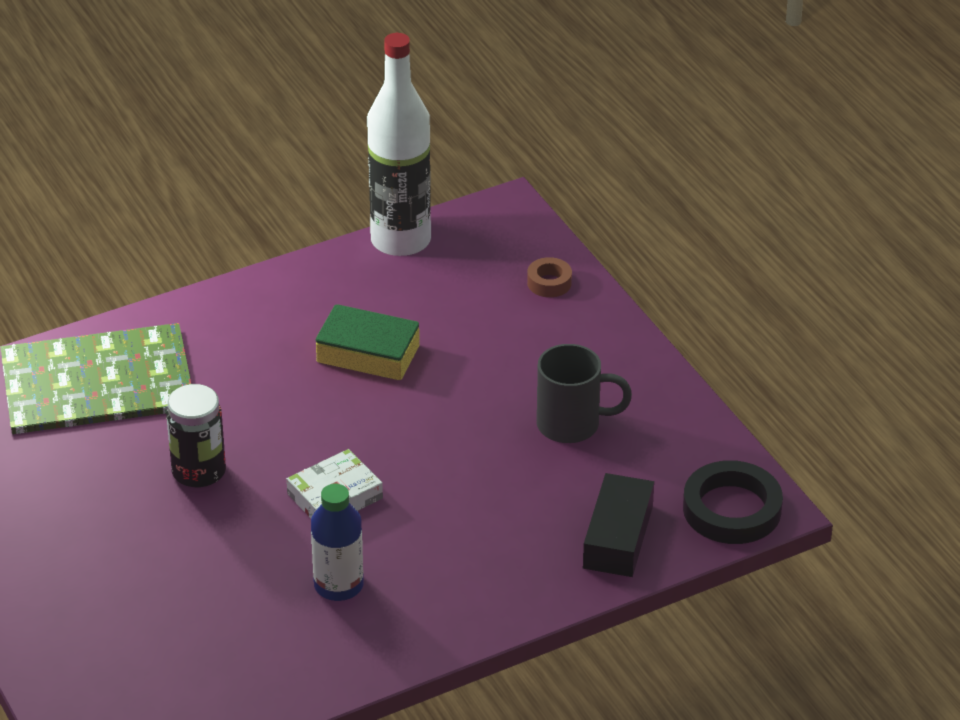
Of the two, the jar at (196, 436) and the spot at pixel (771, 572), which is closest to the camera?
jar at (196, 436)
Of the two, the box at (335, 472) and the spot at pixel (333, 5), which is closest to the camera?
box at (335, 472)
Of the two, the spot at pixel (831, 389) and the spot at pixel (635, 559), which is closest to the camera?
spot at pixel (635, 559)
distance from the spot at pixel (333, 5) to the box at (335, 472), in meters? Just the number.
2.12
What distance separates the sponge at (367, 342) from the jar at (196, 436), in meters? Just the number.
0.29
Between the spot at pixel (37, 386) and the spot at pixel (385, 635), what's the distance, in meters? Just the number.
0.57
